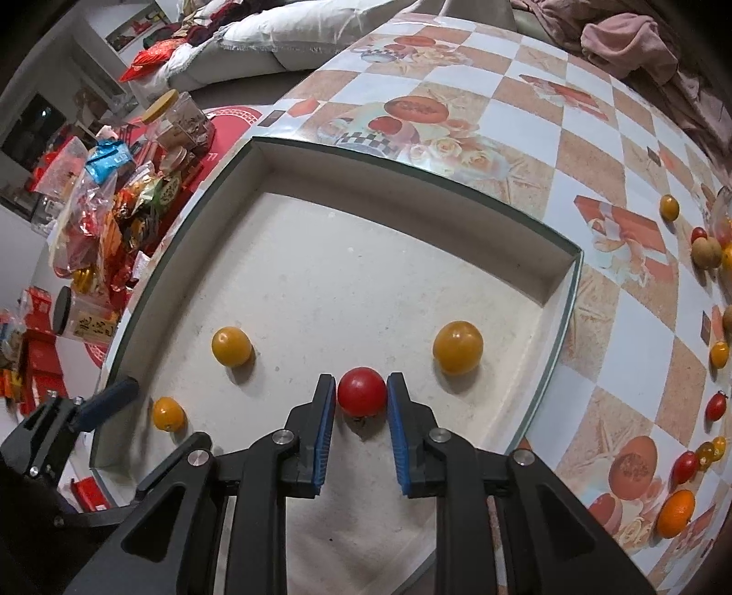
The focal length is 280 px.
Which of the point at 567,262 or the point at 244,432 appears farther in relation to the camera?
the point at 244,432

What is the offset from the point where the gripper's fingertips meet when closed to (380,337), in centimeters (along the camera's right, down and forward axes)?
(0.9, -2.5, 0.7)

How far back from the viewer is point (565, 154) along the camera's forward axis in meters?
0.143

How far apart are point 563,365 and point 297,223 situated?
17.3cm

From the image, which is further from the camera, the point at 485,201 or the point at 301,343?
the point at 301,343

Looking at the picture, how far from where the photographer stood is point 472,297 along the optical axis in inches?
5.24

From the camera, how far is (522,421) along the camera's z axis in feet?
0.284

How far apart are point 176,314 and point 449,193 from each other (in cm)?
18.7

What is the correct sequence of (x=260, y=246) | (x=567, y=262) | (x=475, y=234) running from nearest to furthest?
(x=567, y=262), (x=475, y=234), (x=260, y=246)

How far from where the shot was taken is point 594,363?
111 millimetres

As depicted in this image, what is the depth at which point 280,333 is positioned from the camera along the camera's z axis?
0.147 m

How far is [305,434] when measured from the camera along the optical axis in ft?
0.267

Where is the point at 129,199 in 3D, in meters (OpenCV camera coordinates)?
(-0.487, -0.239, 0.412)

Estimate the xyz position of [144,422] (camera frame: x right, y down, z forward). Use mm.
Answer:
(-159, 81, 152)

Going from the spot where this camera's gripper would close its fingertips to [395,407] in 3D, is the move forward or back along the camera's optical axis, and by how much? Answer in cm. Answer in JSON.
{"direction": "back", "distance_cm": 3.5}

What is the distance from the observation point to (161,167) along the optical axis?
1.473 ft

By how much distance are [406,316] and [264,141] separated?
145 millimetres

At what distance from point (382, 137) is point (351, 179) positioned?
0.188 feet

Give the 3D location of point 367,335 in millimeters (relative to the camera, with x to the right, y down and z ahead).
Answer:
(4, 11, 138)

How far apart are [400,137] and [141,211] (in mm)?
509

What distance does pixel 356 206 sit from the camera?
0.160 metres

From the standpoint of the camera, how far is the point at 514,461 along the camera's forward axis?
0.209 ft

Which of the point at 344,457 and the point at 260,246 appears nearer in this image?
the point at 344,457

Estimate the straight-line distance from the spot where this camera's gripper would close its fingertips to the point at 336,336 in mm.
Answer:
30

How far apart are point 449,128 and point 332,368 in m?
0.182

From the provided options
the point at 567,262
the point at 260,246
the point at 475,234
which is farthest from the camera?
the point at 260,246

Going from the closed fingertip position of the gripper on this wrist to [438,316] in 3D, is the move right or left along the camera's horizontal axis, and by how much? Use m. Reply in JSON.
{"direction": "right", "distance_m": 0.038}
